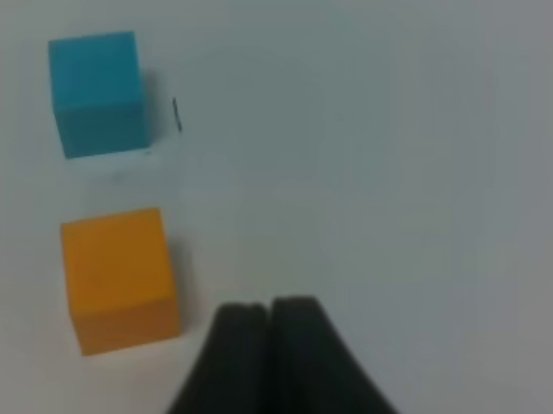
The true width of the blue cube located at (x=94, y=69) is four centimetres.
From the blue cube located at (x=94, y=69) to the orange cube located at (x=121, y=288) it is eleven centimetres.
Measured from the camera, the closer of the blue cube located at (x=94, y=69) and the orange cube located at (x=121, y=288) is the orange cube.
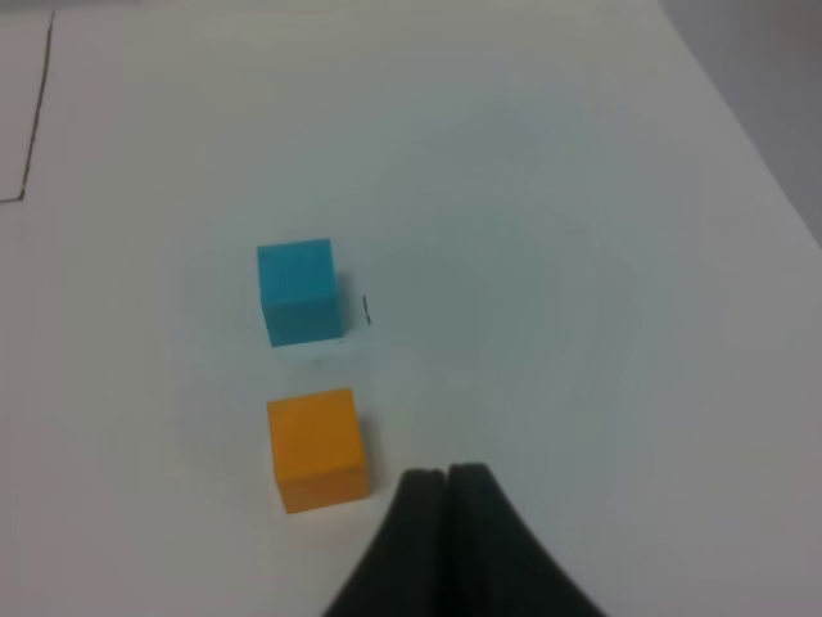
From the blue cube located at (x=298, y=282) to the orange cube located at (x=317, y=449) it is ten centimetres.
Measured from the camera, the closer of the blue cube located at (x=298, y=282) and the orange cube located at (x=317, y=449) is the orange cube.
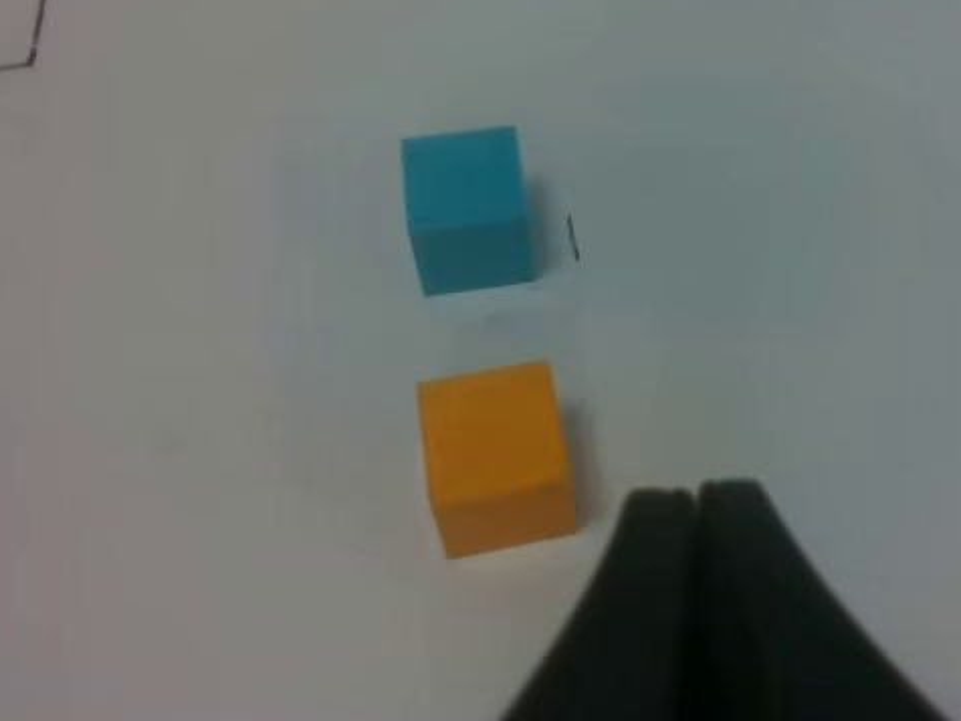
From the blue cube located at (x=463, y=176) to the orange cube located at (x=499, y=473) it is eleven centimetres.
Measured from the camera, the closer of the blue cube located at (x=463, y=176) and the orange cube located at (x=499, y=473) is the orange cube.
